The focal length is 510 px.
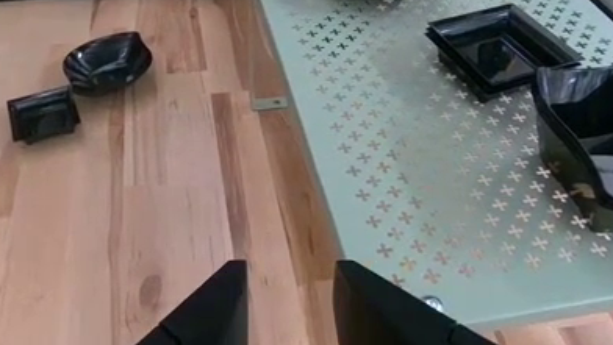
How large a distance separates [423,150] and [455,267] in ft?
0.23

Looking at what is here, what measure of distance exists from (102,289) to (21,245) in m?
0.08

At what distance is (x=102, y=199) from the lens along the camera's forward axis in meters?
0.42

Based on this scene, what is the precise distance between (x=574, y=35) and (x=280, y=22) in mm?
193

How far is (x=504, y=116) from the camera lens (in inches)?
11.70

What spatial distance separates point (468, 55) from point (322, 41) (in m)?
0.09

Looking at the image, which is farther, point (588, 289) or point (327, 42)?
point (327, 42)

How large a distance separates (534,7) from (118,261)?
1.174ft

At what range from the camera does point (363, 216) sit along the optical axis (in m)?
0.24

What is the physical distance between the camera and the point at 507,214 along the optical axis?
0.822ft

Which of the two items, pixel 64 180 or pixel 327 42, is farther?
pixel 64 180

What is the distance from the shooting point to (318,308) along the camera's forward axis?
0.37 m

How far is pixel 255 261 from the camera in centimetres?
39.4

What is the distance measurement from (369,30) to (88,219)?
26.7cm

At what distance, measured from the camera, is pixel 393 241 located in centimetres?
23.4

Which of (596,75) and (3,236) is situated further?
(3,236)

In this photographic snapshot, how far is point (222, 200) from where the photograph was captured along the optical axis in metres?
0.43

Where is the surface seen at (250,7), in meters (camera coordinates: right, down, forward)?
(-0.071, -0.208, 0.638)

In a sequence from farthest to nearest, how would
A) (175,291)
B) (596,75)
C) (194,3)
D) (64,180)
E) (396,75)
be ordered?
(194,3)
(64,180)
(175,291)
(396,75)
(596,75)

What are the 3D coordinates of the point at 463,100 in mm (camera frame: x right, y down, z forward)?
(89, -41, 304)

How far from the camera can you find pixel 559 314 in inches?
8.75

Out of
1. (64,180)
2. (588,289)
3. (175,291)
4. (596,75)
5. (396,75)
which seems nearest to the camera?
(588,289)

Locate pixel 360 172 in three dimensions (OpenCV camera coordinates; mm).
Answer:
(26, 0, 260)
